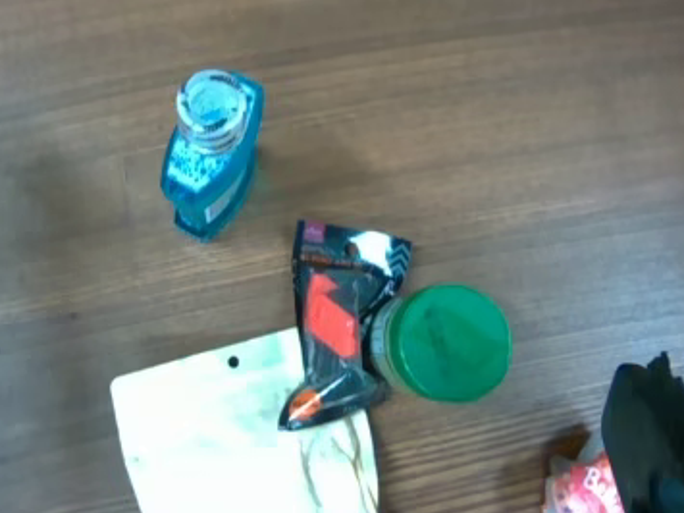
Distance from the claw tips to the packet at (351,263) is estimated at 328 mm.
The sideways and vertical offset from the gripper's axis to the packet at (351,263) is 39 mm to the right and 163 mm down.
